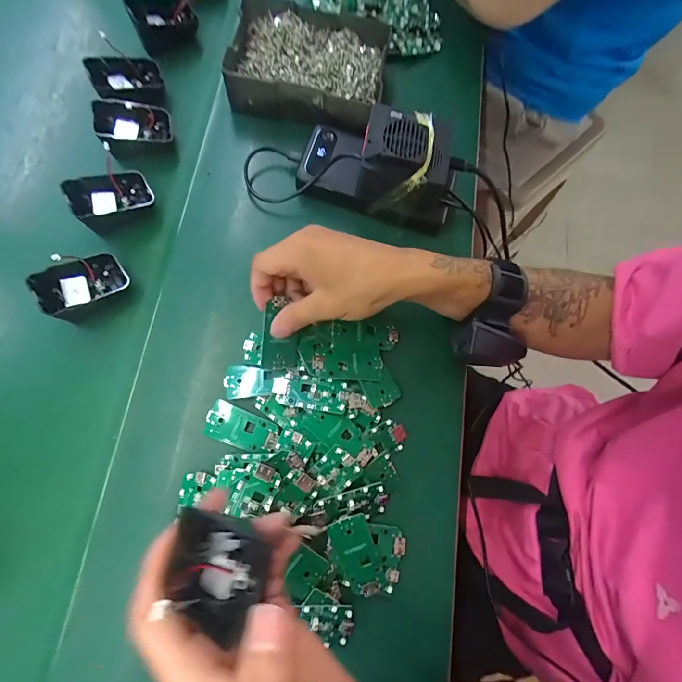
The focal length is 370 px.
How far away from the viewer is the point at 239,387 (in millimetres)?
325

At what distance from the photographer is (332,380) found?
12.94 inches

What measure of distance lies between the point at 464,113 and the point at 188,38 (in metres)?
0.373

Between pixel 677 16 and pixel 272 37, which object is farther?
pixel 677 16

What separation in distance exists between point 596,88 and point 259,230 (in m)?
0.549

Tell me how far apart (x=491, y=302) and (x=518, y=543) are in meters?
0.265

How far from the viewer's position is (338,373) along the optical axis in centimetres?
33.0

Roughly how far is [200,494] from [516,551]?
32.6cm

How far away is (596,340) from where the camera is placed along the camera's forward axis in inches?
13.20

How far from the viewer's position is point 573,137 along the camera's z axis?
0.624m

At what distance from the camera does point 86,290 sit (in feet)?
1.102

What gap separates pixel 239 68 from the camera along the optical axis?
1.290 ft

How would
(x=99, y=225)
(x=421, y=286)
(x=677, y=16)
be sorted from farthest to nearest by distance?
1. (x=677, y=16)
2. (x=99, y=225)
3. (x=421, y=286)

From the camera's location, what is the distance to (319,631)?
0.284 m

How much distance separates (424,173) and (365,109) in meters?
0.110

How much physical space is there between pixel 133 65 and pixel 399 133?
30.3cm

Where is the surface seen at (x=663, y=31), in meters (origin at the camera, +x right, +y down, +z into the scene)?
(0.431, -0.413, 0.497)

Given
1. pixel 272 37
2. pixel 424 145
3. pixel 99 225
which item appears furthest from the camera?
pixel 272 37

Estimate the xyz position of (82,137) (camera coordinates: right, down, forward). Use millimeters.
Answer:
(-269, -212, 387)

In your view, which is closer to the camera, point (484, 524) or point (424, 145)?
point (424, 145)

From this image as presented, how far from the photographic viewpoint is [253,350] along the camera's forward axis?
1.108 ft

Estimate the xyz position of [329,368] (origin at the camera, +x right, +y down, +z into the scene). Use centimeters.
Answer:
(-1.0, 2.4, 32.9)

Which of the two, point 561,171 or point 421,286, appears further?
point 561,171
